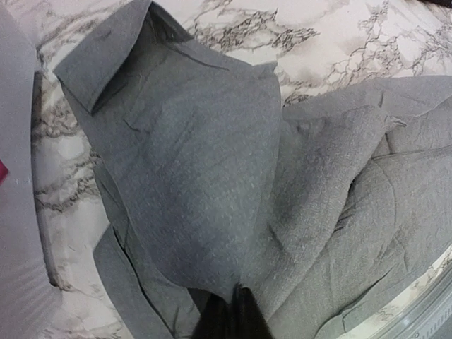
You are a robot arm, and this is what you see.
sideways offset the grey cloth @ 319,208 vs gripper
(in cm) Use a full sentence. With respect to the gripper tips, the lateral displacement of the grey cloth @ 319,208 is 7.0 centimeters to the right.
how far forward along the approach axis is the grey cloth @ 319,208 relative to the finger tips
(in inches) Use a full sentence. The gripper's remaining advance to be level with the grey cloth @ 319,208 is 3.6 inches.
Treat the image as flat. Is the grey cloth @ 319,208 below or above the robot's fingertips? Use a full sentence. The grey cloth @ 319,208 appears above the robot's fingertips in the image.
